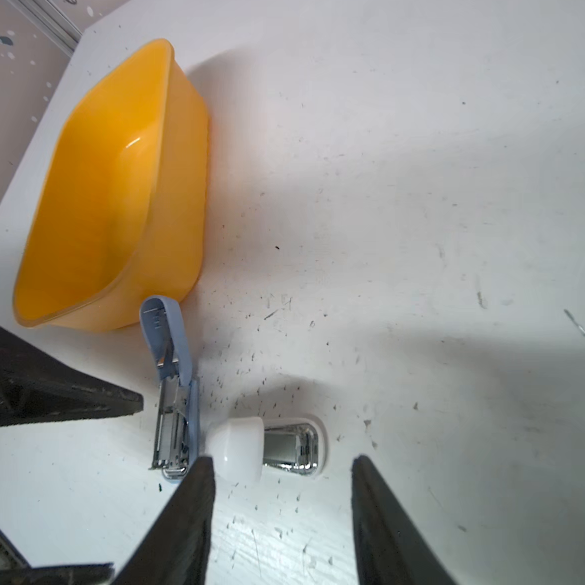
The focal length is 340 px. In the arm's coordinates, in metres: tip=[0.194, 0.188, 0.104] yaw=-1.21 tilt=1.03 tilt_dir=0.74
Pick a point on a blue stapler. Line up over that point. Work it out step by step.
Blue stapler: pixel (172, 395)
Where the gripper would land: (377, 464)
Offset right in the image: about -0.125 m
Offset up in the image: about 0.037 m
Image right, in the arm's axes = (cos(yaw), sin(yaw)) = (cos(-1.21), sin(-1.21)) = (0.353, -0.936)
Image up, in the arm's axes = (-sin(yaw), cos(yaw)) = (0.936, 0.353)
Move = offset right * image right + offset up * image up = -0.125 * (0.353, -0.936) + 0.037 * (0.936, 0.353) = (-0.009, 0.130) m
Target = tip + move = (0.194, 0.188) + (-0.009, 0.130) = (0.185, 0.318) m
Distance to move = sqrt((-0.009)^2 + 0.130^2) = 0.130 m
Lined up to begin with (within 0.02 m)? 0.130 >= 0.02, so no
